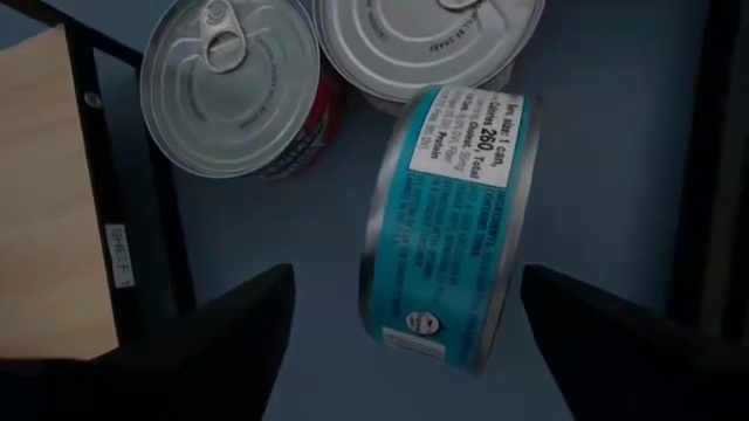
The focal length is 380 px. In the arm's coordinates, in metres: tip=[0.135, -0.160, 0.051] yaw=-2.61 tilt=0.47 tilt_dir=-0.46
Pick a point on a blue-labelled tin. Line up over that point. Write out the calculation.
Blue-labelled tin: pixel (448, 228)
Where the gripper would land: (414, 276)
Error right in the image ≈ 0.011 m
Error up in the image ≈ 0.015 m
Image right, in the arm's axes = (cos(yaw), sin(yaw)) = (cos(-2.61), sin(-2.61)) = (-0.862, -0.507)
Image up, in the arm's axes = (-sin(yaw), cos(yaw)) = (0.507, -0.862)
Move = error right * image right + error up * image up = 0.011 * (-0.862, -0.507) + 0.015 * (0.507, -0.862) = (-0.002, -0.019) m
Goal = tip + move = (0.135, -0.160) + (-0.002, -0.019) = (0.133, -0.179) m
Length of the move = sqrt((-0.002)^2 + (-0.019)^2) = 0.019 m
Lined up to begin with (within 0.02 m)? 0.019 < 0.02, so yes
